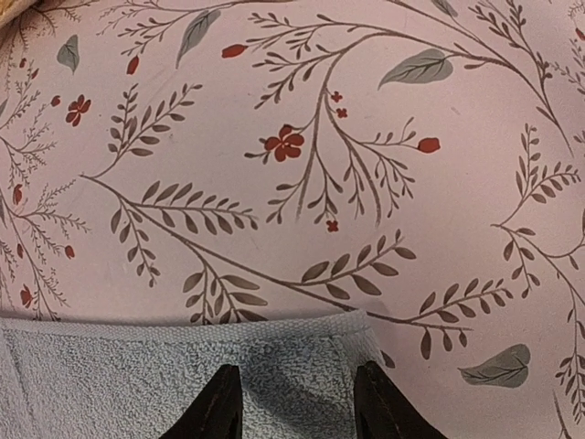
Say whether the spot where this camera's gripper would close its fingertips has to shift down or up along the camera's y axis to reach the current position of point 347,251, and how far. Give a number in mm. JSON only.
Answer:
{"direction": "up", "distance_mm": 41}

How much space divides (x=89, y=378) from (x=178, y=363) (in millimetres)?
54

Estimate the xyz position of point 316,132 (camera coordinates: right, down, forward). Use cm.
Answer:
(0.8, -2.9, 10.6)

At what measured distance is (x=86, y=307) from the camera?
0.367 ft

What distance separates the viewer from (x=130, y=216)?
0.368 feet

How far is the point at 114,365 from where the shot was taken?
4.24 inches

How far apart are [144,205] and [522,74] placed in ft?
0.539

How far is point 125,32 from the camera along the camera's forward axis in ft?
0.404

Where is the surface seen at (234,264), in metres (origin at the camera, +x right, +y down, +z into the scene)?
(-0.020, 0.016, 0.105)

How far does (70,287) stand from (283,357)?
0.100 m

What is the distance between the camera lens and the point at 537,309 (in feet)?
0.292

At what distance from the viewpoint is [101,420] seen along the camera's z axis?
0.349ft

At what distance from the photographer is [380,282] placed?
98 mm

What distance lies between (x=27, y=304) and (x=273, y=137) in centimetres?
15.2

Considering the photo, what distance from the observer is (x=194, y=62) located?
115 mm

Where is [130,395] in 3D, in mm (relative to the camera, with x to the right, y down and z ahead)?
(-70, 76, 106)

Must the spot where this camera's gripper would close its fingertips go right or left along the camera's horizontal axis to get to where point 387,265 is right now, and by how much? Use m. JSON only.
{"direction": "right", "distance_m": 0.029}

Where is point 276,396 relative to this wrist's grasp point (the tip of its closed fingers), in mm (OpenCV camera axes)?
(-8, 12, 5)

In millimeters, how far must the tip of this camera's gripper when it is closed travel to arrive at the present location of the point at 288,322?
19

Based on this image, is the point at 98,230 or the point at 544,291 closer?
the point at 544,291

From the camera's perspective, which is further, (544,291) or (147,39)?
(147,39)

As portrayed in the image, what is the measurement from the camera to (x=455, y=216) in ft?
0.318

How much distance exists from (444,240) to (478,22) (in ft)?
0.321

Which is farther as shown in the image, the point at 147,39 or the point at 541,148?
the point at 147,39
